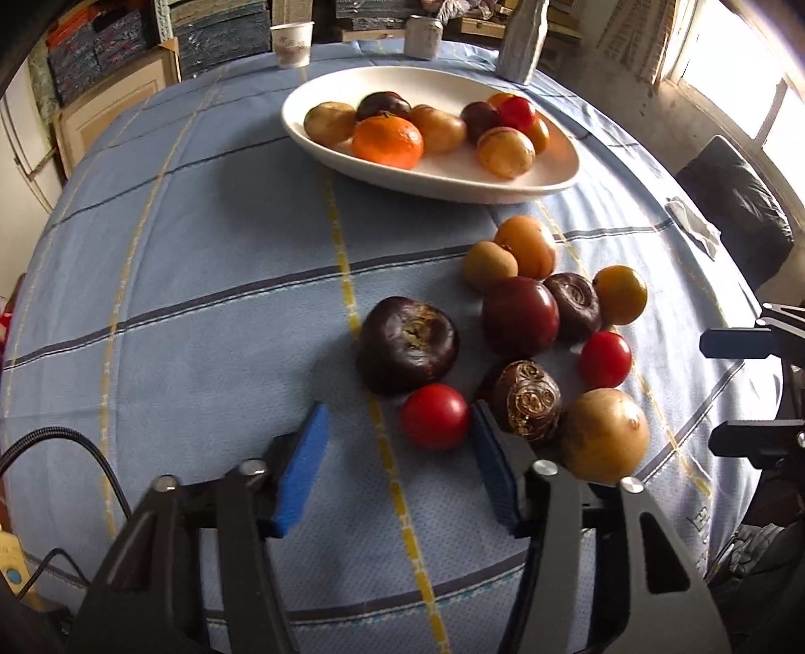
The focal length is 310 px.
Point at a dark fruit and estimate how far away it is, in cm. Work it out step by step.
Pixel: (406, 341)
Endpoints: (357, 345), (458, 345)
Apparent size = 458 - 357 = 101 px
Real size ≈ 4.3 cm
Depth = focal length * real size / apparent size = 310 * 4.3 / 101 = 13.2 cm
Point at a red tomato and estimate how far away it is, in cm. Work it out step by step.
Pixel: (437, 412)
Endpoints: (401, 416), (469, 416)
Apparent size = 469 - 401 = 68 px
Real size ≈ 2.6 cm
Depth = focal length * real size / apparent size = 310 * 2.6 / 68 = 11.9 cm
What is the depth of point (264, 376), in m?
0.134
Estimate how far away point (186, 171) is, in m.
0.202
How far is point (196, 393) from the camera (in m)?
0.126
